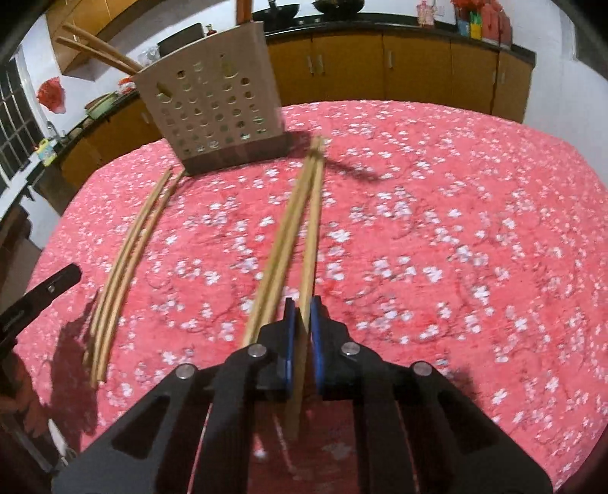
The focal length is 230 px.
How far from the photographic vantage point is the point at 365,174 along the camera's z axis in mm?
191

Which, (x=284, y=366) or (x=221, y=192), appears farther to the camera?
(x=221, y=192)

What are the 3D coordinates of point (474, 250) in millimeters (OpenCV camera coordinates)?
(118, 1, 130)

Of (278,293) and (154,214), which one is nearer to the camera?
(278,293)

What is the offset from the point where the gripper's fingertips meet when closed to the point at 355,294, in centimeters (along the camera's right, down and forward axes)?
(2.9, -1.0, 0.1)

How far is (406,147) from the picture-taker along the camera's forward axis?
0.21 meters

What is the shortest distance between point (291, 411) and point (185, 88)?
0.26 meters

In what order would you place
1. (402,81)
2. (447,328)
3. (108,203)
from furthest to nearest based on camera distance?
(402,81), (108,203), (447,328)

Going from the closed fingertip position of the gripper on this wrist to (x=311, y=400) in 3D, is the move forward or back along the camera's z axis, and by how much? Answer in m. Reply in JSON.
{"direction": "back", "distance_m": 0.030}

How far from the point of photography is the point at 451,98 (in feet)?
3.27

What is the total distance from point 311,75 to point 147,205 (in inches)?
47.68

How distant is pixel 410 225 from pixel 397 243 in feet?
0.07

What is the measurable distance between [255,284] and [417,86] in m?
1.45

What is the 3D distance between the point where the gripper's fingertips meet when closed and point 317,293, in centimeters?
1.3

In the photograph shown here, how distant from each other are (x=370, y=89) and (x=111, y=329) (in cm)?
144.0

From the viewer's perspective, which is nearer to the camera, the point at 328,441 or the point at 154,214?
the point at 328,441

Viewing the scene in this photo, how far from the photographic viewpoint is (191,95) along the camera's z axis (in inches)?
6.47

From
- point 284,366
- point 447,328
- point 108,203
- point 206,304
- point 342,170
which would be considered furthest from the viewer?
point 108,203

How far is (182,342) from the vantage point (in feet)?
0.42

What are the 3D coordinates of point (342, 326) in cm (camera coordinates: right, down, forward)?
(1.6, 3.3, 9.2)

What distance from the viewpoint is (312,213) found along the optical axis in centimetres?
16.8

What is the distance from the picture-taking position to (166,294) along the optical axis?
15.2cm

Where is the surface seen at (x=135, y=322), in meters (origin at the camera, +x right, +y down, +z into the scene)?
(-0.130, 0.058, 0.140)

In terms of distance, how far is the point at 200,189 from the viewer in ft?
0.73

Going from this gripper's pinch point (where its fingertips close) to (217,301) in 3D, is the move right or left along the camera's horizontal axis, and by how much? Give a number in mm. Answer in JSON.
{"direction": "left", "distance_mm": 56}

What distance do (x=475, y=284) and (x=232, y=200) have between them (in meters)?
0.20

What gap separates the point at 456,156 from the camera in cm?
19.2
